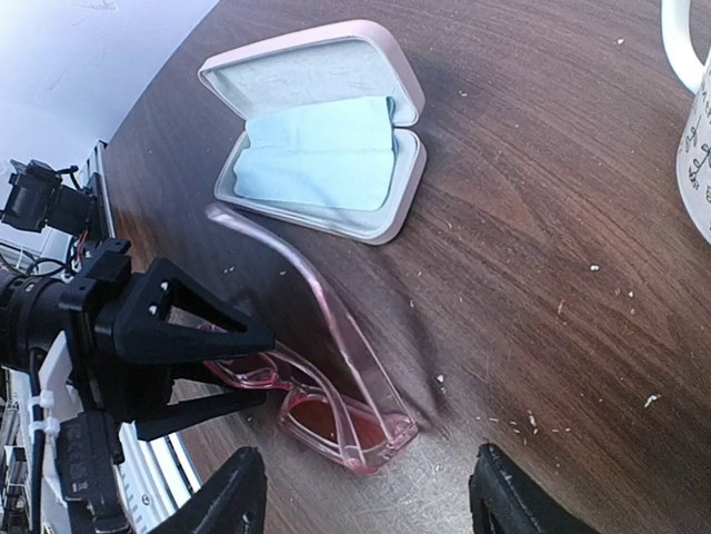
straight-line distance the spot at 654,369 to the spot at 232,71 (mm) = 296
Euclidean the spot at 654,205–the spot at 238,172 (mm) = 277
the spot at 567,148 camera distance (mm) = 173
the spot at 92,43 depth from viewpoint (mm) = 443
